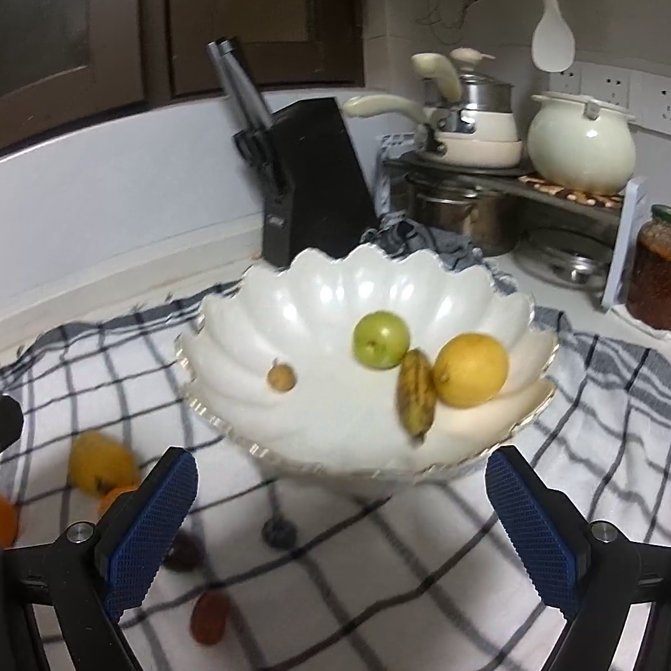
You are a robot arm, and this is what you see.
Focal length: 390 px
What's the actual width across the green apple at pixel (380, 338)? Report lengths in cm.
Best guess: 5 cm.
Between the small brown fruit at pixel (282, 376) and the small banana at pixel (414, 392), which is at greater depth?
The small brown fruit is further away.
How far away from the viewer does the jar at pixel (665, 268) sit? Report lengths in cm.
I'd say 34 cm.
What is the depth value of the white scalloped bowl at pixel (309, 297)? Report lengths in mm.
About 392 mm.
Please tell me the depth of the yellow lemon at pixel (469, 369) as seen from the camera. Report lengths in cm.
About 26 cm.
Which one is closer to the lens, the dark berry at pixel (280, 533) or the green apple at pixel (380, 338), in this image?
The dark berry is the nearer one.
